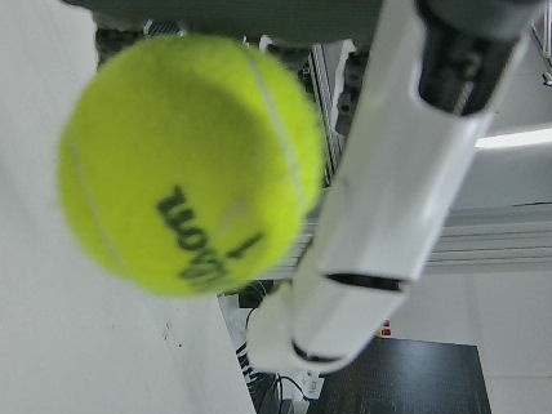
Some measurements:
The estimated width of the ball located at column 192, row 139 is 54 mm.
